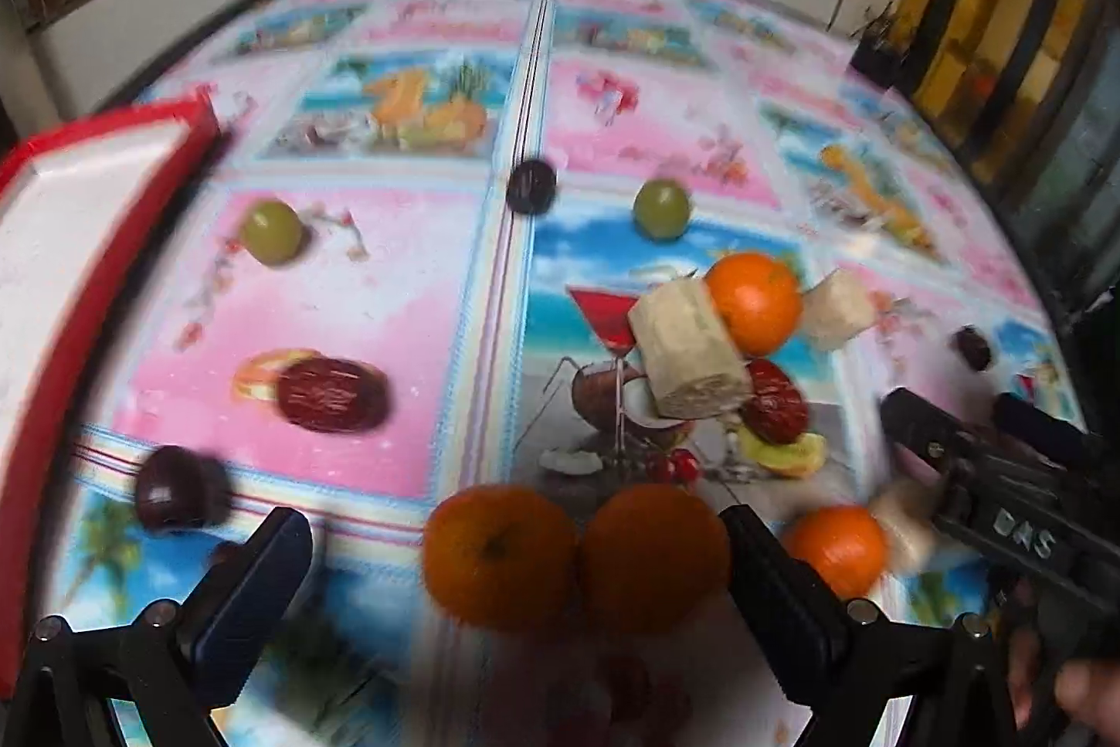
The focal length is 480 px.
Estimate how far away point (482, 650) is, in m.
0.11
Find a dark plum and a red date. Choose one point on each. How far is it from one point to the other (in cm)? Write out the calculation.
Dark plum: pixel (176, 488), depth ≈ 10.3 cm
Red date: pixel (334, 395), depth ≈ 12.3 cm
Offset in the image plane ≈ 5.0 cm
Depth offset = 12.3 − 10.3 = 2.0 cm
Straight-line distance = √(offset in the image plane² + depth offset²) = √(5.0² + 2.0²) = 5.4 cm
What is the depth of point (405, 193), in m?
0.19
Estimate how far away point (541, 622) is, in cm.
9.4
